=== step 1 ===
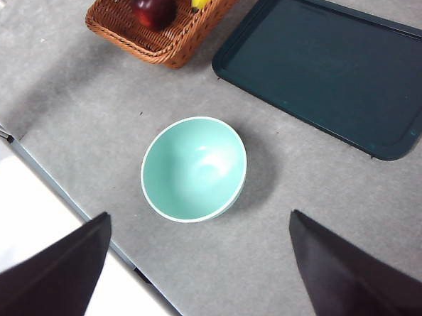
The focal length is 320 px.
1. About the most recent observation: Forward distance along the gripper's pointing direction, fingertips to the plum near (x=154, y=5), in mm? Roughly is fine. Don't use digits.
Three hundred ninety-nine millimetres.
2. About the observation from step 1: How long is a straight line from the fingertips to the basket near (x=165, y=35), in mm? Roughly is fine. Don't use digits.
Four hundred thirty millimetres.
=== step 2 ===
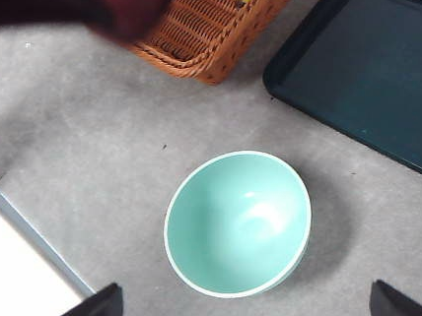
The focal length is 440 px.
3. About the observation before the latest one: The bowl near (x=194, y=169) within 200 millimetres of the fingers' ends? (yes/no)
No.
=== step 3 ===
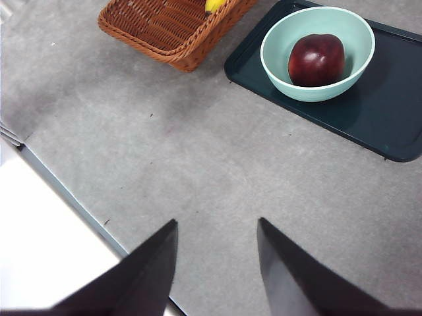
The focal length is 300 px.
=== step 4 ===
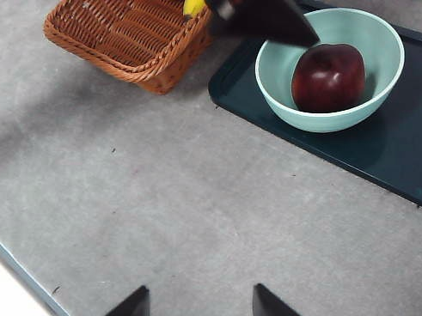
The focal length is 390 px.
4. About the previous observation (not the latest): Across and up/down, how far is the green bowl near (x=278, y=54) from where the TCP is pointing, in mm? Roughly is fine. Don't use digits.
Right by seventy-seven millimetres; up by fifty-seven millimetres.
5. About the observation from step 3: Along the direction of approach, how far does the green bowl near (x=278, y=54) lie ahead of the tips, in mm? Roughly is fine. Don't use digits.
Two hundred eighty-eight millimetres.
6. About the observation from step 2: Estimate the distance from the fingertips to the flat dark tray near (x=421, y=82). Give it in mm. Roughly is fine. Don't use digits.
Three hundred thirty-seven millimetres.
